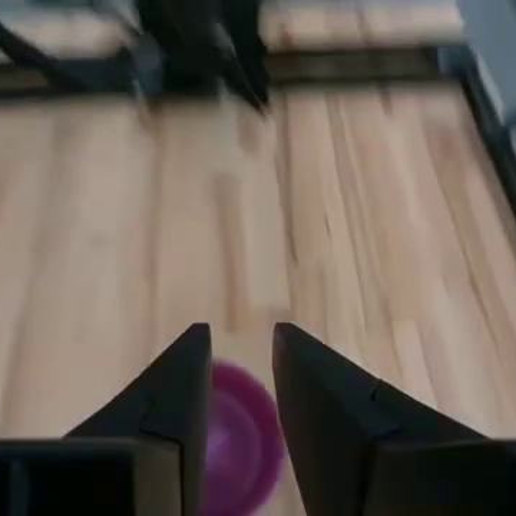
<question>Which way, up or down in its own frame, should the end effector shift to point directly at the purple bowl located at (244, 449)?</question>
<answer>Down.</answer>
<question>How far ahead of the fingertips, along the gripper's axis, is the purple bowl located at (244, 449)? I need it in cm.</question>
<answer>Around 19.6cm.</answer>
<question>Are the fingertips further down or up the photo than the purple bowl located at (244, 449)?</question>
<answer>Up.</answer>
